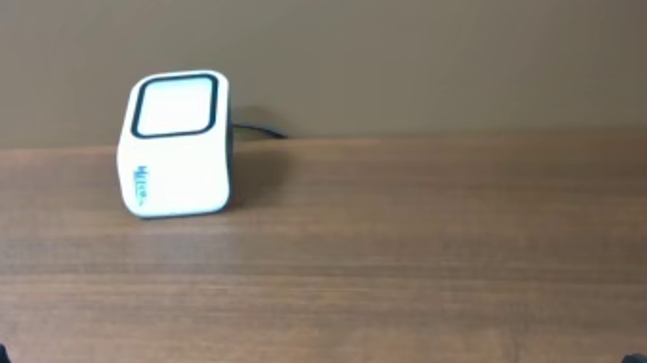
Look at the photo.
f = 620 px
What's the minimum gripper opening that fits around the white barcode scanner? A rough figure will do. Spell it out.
Nine centimetres.
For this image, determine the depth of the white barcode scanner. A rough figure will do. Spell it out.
Fifty-one centimetres.
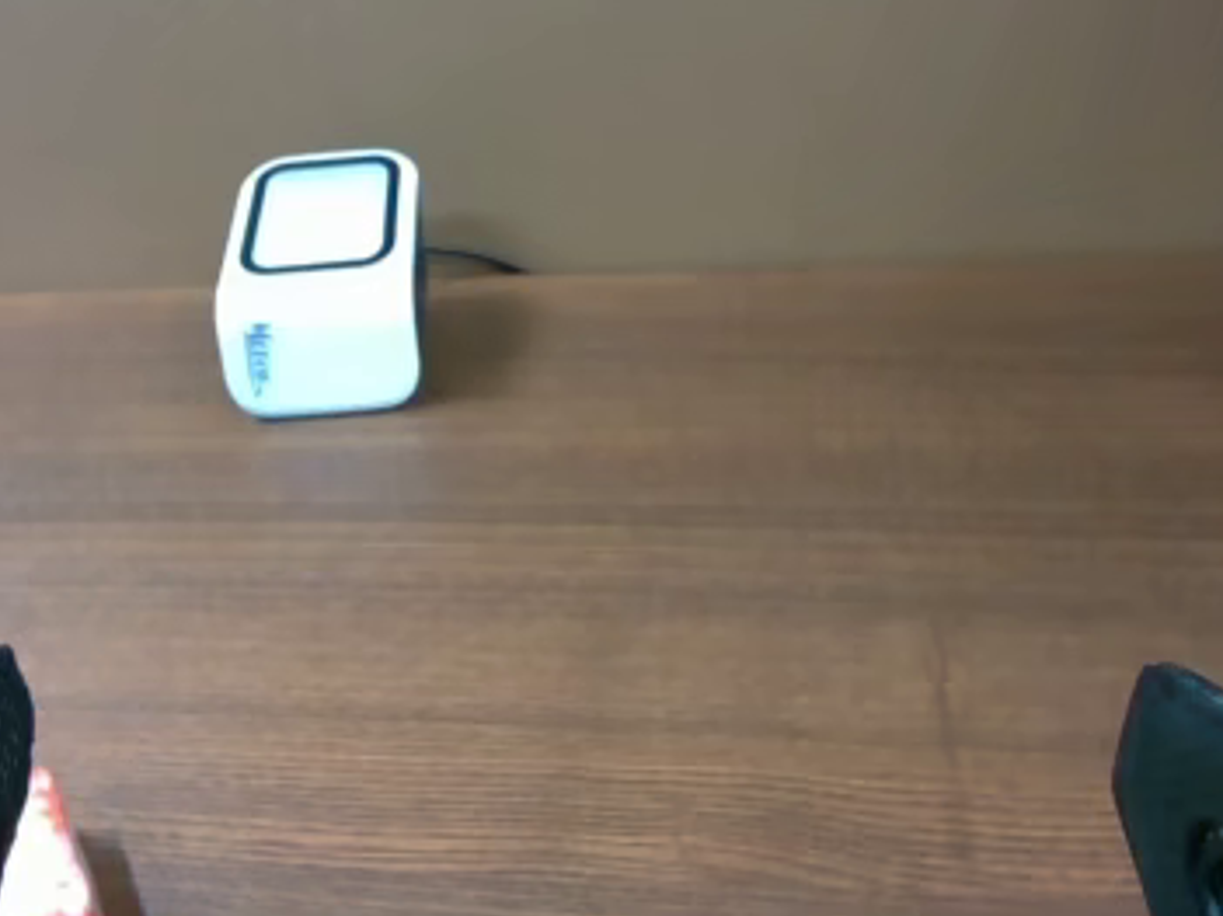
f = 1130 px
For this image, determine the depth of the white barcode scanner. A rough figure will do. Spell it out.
Fifty centimetres.
